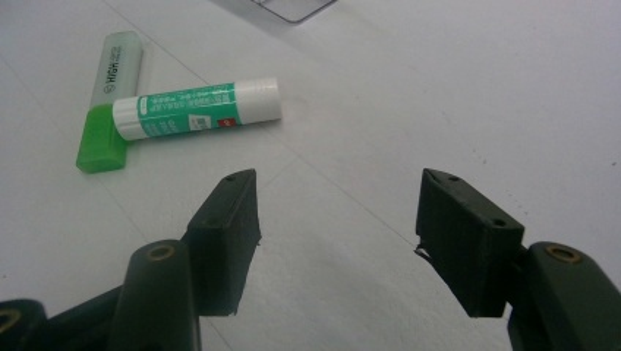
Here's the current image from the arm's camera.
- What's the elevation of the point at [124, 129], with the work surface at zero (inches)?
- 0.7 in
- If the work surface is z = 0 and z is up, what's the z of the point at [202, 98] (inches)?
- 1.0 in
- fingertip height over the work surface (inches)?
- 2.3 in
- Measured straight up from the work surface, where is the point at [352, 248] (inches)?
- 0.0 in
